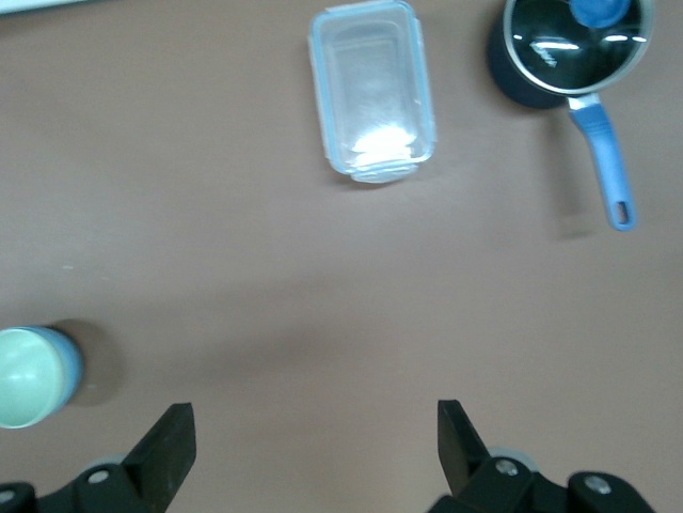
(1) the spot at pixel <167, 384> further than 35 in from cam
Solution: No.
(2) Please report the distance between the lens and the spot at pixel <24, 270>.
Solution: 24.3 in.
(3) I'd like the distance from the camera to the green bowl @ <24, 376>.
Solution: 24.1 in.
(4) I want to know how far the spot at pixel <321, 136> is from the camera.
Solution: 23.2 in.
